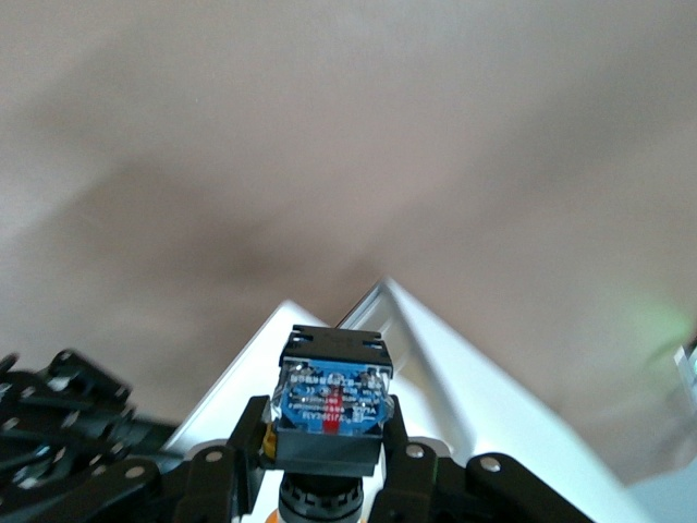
Operator: From where this photo was taken, how far away is the yellow button at [333, 398] in millimetres? Return JSON.
Robot: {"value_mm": 134}
Operator: How far does the camera sit from point [126, 129] in millimetres? Return JSON.
Robot: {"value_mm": 421}
Operator: how far away is point [545, 493] from the camera in this shot
Measure in millimetres. Return JSON.
Robot: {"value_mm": 96}
Operator: Which object, point [97, 94] or point [616, 246], has more distance to the camera? Return JSON.
Robot: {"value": "point [616, 246]"}
